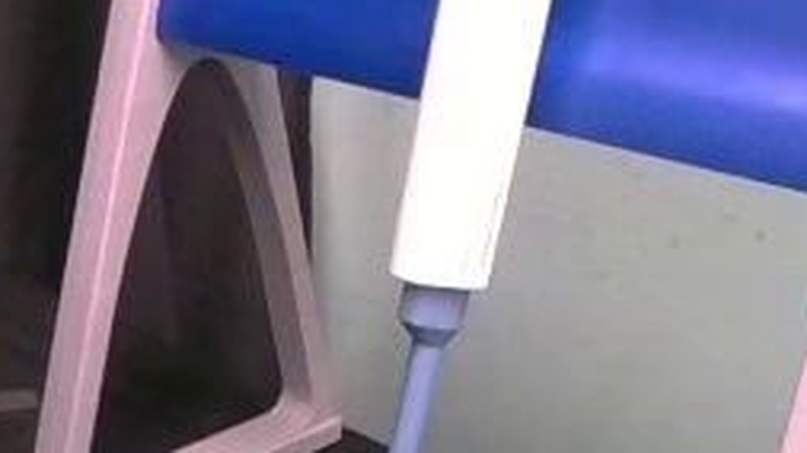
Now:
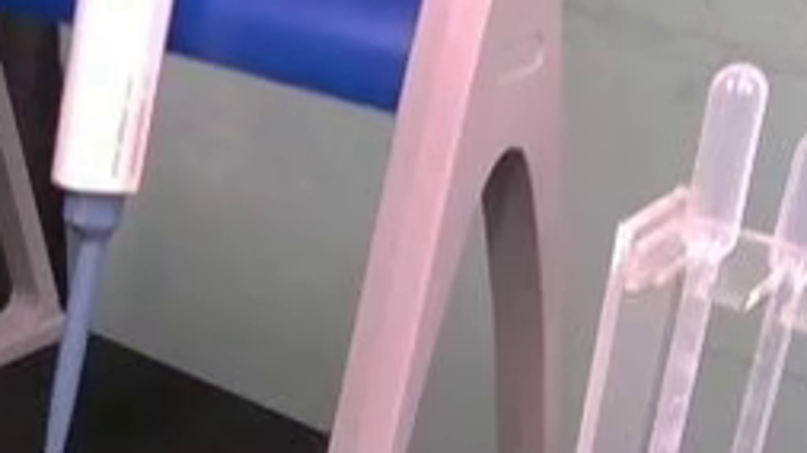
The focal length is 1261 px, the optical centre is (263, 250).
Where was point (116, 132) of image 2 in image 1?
[469, 217]
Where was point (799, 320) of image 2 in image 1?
out of view
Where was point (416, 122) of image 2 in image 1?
out of view
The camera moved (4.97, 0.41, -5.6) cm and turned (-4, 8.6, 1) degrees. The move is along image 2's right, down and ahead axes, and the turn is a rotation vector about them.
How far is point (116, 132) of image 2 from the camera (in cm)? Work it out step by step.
Same point in image 1: (469, 217)
Lens distortion: small
Corrected for the turn = (469, 217) rotated by (4, -8.6, -1) degrees = (277, 128)
Parallax in x = 277 − 116 = 161 px
Pixels from centre = 277 − 263 = 14 px
Depth = (focal length × move right − pixels from centre × move ahead) ÷ parallax = (1261 × 4.97 − 14 × (-5.6)) ÷ 161 = (6267.17 − (-78.4)) ÷ 161 = 6345.57 ÷ 161 = 39.4 cm
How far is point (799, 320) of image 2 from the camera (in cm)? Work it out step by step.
Same point in image 1: out of view, so can't triangulate
Estimated depth ≈ 32.1 cm
